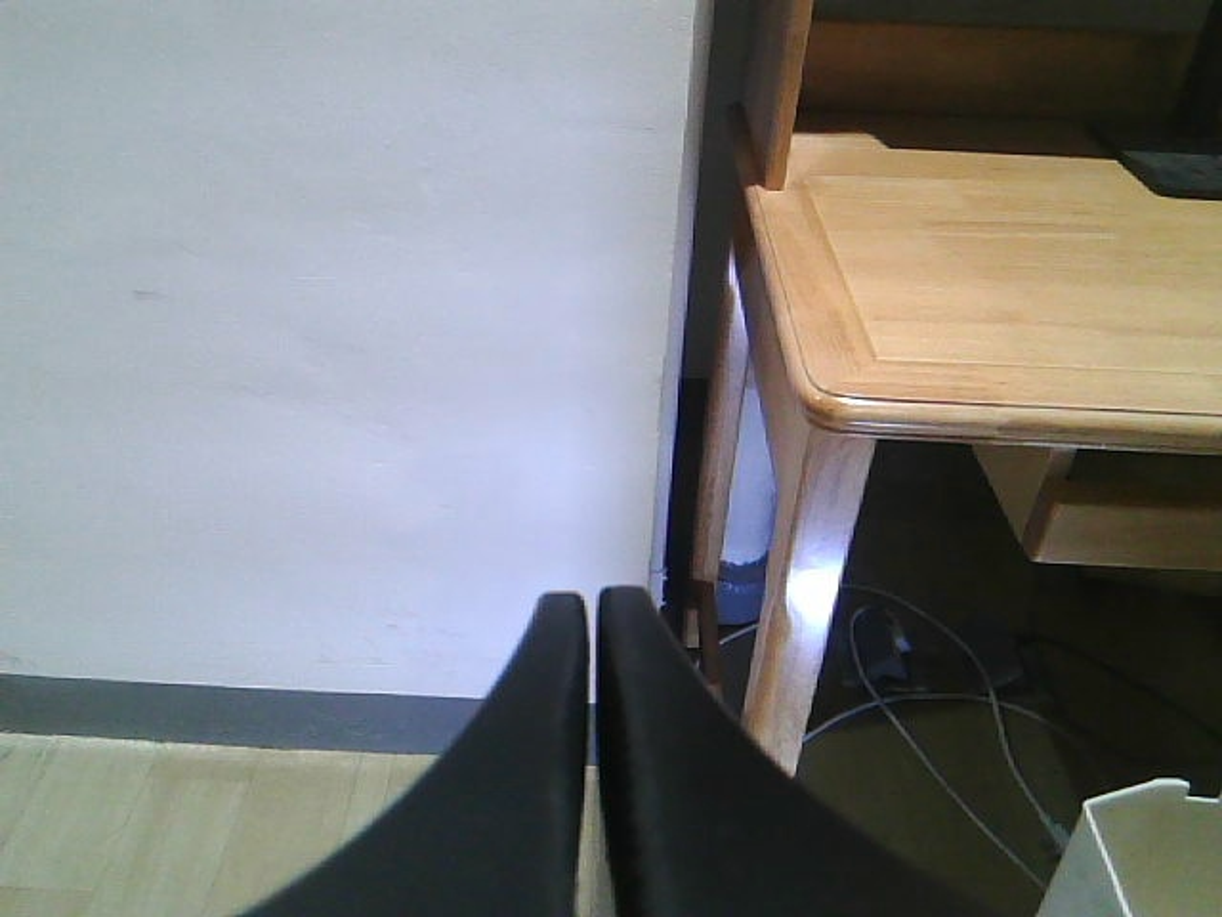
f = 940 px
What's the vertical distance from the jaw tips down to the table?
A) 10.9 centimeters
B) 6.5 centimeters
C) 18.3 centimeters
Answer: C
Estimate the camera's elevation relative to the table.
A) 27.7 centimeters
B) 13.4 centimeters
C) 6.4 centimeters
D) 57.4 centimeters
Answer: A
